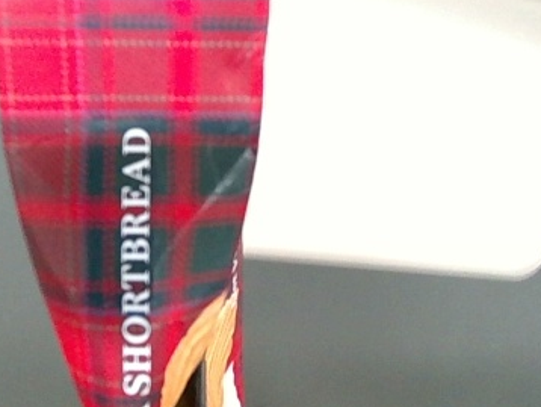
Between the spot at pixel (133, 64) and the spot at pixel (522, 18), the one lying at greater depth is the spot at pixel (522, 18).
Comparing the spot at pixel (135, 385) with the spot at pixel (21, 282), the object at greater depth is the spot at pixel (21, 282).
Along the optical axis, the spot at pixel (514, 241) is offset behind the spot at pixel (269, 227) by 3.1 inches.
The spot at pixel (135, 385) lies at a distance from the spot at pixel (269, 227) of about 17.2 inches.
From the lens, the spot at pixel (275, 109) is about 19.9 inches away.
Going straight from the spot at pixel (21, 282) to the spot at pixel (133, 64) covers 17.4 inches.
